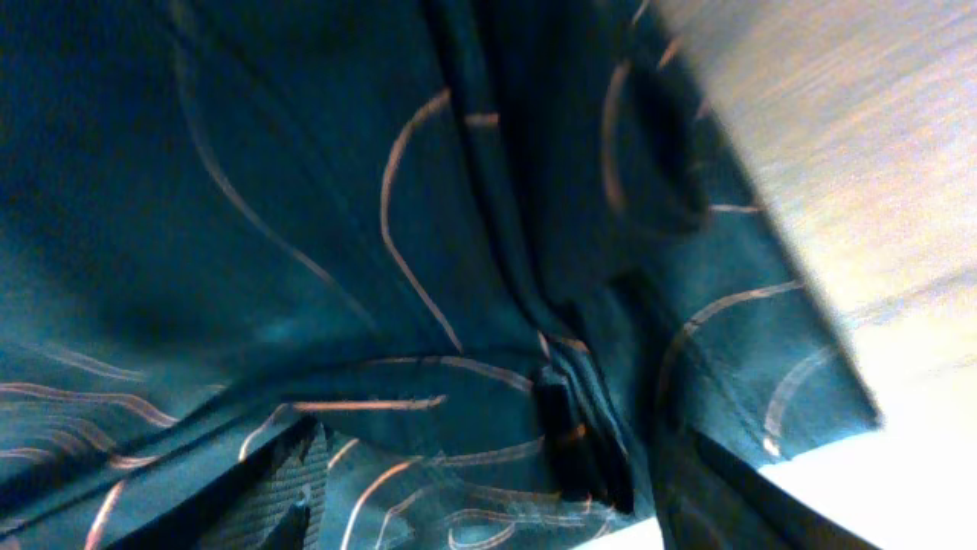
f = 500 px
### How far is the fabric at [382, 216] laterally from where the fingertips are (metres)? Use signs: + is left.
+0.015

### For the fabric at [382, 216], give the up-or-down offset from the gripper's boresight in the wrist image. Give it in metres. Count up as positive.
+0.048

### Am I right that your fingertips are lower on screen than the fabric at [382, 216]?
yes

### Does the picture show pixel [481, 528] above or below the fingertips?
below

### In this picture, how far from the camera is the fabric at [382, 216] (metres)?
0.074

